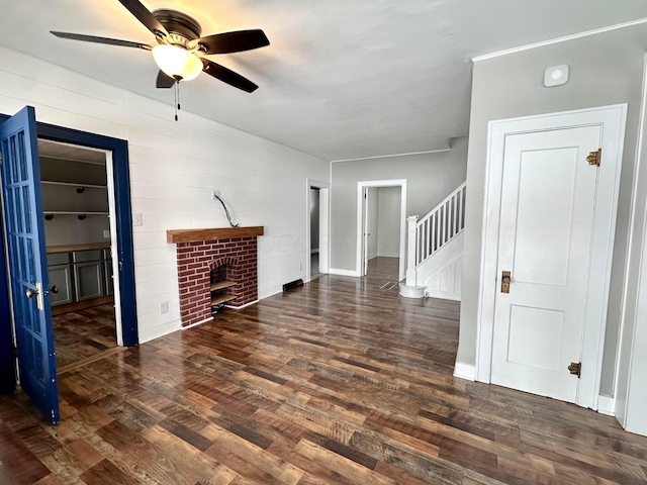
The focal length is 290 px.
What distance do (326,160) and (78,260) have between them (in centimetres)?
467

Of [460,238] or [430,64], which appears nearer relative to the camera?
[430,64]

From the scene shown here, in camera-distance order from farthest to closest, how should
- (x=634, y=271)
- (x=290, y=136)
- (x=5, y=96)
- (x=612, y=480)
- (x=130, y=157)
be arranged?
1. (x=290, y=136)
2. (x=130, y=157)
3. (x=5, y=96)
4. (x=634, y=271)
5. (x=612, y=480)

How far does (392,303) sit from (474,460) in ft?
9.69

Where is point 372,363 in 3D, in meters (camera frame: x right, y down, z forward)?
(0.46, 1.12, 2.74)

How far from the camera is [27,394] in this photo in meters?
2.28

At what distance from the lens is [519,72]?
2152 millimetres

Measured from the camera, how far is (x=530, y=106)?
2.13 m

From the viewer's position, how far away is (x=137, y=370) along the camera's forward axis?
2.62 meters

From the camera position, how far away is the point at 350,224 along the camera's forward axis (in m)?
6.61

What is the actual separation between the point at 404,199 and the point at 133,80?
4745 millimetres

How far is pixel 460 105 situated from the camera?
3277mm

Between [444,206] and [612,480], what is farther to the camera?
[444,206]

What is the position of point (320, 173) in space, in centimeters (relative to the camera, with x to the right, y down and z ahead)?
(-5, -148, 632)

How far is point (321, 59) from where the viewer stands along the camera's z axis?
7.53 feet

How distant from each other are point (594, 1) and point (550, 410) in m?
2.58

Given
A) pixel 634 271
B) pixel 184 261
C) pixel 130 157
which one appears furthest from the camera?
pixel 184 261

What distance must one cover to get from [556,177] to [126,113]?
3816mm

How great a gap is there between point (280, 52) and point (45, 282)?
223cm

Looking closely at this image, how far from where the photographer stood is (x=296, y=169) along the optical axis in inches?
219

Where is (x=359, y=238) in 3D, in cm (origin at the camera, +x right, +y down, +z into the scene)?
(79, -8, 650)

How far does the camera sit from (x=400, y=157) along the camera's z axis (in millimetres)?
5941
